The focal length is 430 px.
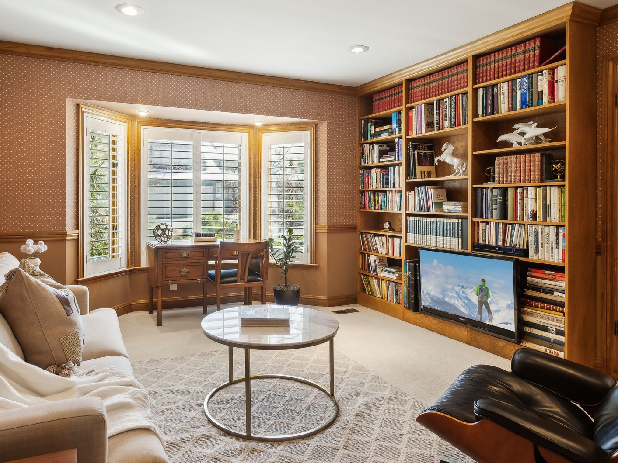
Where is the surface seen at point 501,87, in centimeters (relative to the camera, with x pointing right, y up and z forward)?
(154, 117, 362)

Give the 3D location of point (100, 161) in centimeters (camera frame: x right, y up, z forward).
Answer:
(-211, 71, 418)

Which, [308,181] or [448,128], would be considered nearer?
[448,128]

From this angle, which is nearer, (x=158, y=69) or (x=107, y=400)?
(x=107, y=400)

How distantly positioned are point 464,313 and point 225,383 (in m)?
2.17

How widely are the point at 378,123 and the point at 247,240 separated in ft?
6.77

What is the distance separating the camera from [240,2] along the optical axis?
2.80m

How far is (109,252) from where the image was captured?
4336mm

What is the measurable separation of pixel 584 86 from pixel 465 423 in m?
2.63

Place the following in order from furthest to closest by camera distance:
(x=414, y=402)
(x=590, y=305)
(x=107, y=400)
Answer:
(x=590, y=305)
(x=414, y=402)
(x=107, y=400)

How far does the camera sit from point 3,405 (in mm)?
1276

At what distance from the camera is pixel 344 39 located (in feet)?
11.7

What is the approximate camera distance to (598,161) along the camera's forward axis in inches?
130

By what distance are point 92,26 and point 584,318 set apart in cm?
416

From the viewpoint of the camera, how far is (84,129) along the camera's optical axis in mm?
3944

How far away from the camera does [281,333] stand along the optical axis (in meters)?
2.51

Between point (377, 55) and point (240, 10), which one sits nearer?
point (240, 10)

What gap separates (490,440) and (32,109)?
401 cm

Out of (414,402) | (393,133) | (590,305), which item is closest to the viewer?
(414,402)

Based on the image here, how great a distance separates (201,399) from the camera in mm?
2701

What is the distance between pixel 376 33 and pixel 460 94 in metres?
1.01

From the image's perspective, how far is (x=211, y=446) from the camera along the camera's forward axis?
86.5 inches

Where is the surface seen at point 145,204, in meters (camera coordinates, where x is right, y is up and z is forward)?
(-1.84, 0.31, 4.71)
